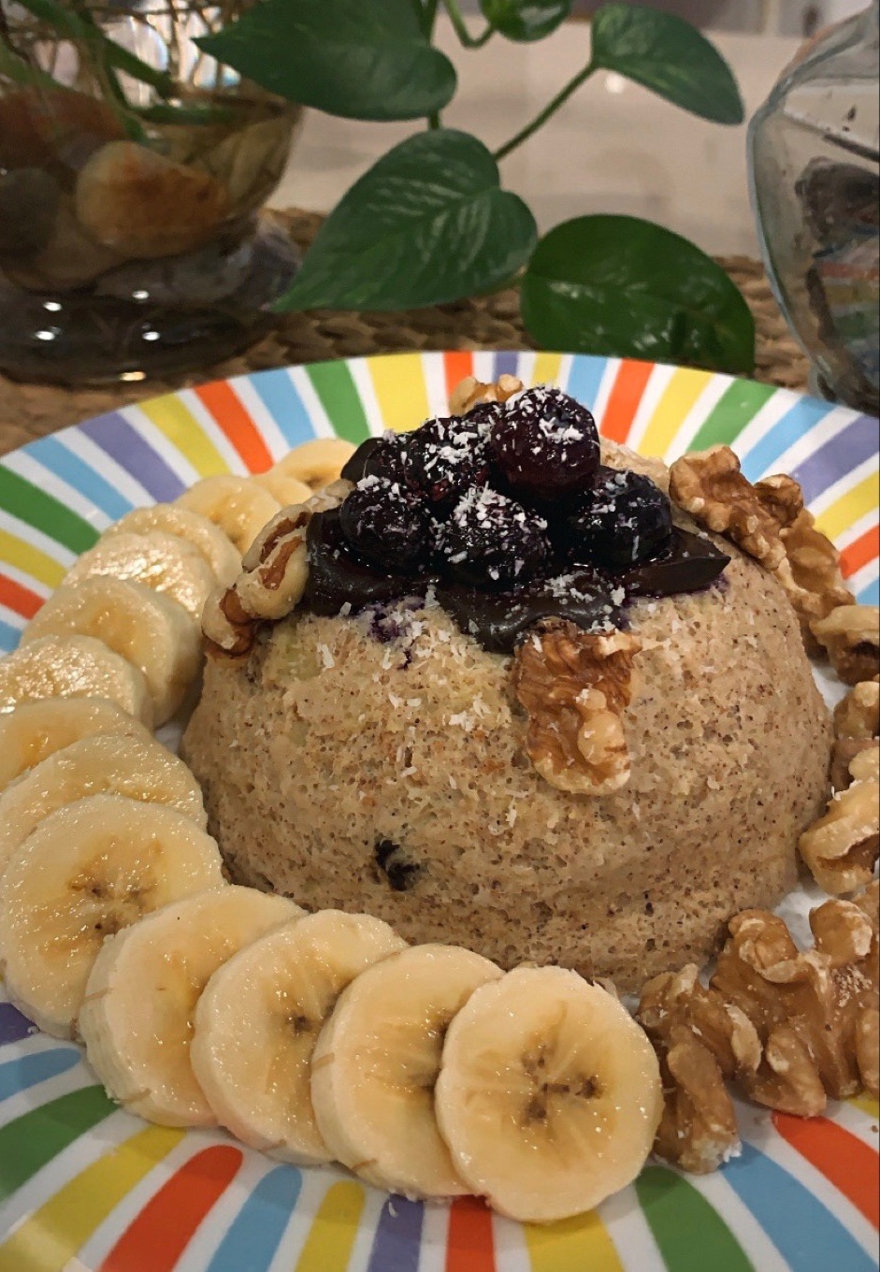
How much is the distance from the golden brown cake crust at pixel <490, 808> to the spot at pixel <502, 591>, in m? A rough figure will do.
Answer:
Just about 0.03 m.
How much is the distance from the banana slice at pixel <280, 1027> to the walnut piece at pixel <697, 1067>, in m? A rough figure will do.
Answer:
Just about 0.06 m.
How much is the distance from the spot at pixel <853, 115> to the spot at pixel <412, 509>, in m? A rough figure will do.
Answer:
Just about 0.17 m.
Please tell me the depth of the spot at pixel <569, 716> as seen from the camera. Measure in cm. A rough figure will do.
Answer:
The camera is 26 cm from the spot at pixel <569, 716>.
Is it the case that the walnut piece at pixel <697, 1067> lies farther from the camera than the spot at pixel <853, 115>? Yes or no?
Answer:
no
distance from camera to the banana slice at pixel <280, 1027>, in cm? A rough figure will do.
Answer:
I'd estimate 25 cm.
